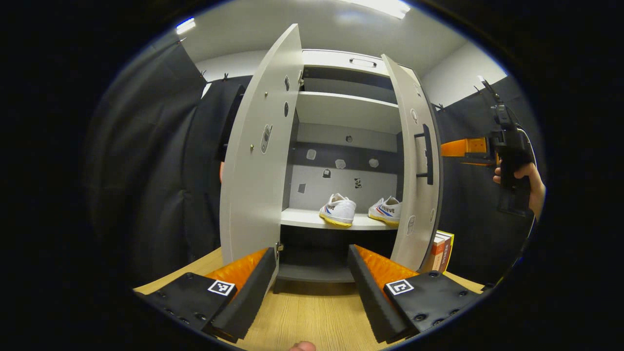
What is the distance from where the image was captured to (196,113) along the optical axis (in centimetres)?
77.3

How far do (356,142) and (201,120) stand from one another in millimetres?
993

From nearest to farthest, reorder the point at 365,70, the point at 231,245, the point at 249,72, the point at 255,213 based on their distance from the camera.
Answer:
the point at 231,245 < the point at 255,213 < the point at 365,70 < the point at 249,72

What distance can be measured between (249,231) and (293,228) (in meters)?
0.513

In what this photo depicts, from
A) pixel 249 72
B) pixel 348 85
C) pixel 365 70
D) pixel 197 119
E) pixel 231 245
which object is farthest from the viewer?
pixel 249 72

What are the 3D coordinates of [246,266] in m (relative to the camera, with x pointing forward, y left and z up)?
(0.099, 0.052, -0.079)

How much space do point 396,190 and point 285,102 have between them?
62.2cm

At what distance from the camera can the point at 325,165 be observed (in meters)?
0.671

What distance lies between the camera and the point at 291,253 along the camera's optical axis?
0.609m

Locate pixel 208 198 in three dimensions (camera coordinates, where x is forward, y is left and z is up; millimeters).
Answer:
(824, 647, -142)

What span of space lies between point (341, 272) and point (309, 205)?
35.2 cm

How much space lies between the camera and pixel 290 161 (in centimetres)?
59.6

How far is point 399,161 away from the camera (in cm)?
64.4

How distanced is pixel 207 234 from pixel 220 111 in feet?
3.123

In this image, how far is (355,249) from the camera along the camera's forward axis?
131mm

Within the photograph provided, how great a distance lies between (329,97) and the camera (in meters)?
0.448

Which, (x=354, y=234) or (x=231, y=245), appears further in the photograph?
(x=354, y=234)

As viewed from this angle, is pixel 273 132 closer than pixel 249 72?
Yes

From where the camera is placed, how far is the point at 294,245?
2.235ft

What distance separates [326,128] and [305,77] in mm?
282

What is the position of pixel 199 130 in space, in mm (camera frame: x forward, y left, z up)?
(786, 736, 361)

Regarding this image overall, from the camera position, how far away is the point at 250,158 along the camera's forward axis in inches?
7.25

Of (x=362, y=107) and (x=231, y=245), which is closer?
(x=231, y=245)
